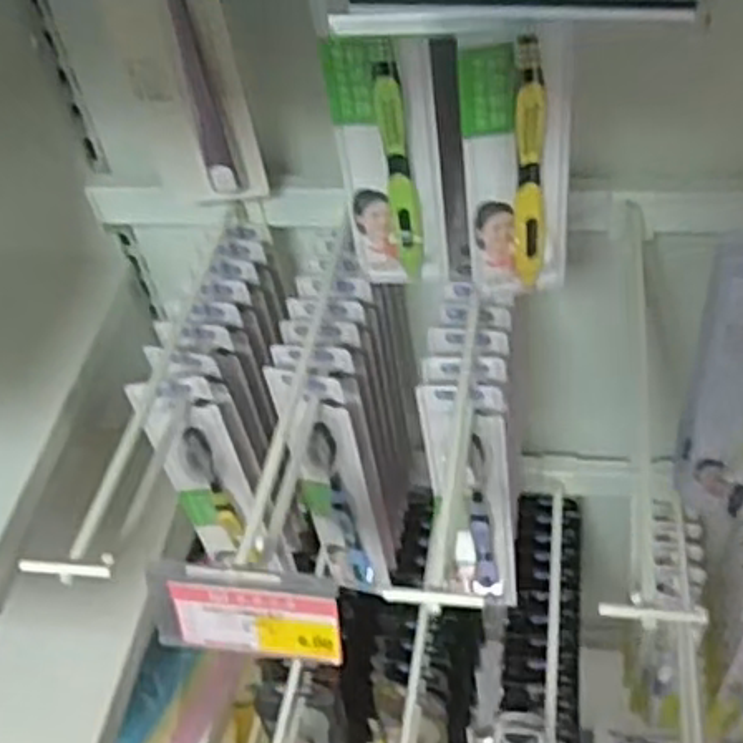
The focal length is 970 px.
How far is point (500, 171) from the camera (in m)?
0.403
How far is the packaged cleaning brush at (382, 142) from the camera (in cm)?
42.5
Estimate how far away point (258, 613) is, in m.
0.395
